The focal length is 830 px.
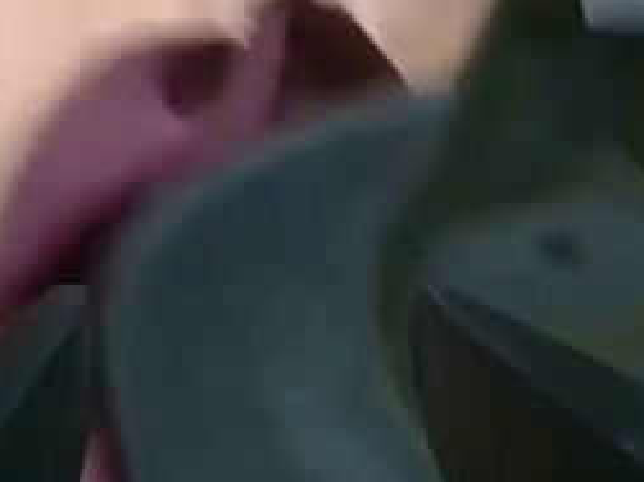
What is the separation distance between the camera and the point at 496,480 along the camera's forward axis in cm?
8.9

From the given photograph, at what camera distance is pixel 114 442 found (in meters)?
0.250

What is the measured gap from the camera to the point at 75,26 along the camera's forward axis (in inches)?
15.95

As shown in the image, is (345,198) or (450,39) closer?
(345,198)

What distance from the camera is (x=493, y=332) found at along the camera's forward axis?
0.094 metres

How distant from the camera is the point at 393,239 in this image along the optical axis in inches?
11.59

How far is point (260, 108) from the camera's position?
1.054 feet

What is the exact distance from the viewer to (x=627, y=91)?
294mm

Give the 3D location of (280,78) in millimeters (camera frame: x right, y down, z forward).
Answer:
(-17, -66, 336)

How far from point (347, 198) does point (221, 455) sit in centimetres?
9.5

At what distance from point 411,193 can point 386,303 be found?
0.038 m

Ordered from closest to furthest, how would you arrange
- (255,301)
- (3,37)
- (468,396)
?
(468,396), (255,301), (3,37)

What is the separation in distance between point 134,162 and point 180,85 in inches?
1.90

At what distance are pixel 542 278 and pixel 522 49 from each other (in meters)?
0.076

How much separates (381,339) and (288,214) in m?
0.052

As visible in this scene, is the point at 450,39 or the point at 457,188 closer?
the point at 457,188

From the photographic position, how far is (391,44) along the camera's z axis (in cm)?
41.7

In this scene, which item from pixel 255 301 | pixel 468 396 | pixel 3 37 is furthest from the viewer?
pixel 3 37

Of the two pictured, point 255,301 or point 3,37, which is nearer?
point 255,301

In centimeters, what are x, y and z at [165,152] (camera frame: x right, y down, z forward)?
(-5.7, -3.2, 29.6)

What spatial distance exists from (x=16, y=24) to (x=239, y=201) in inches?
7.95

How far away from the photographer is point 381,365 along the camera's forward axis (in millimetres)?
285

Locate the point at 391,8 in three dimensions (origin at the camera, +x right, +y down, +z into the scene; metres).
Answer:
(0.034, -0.117, 0.427)
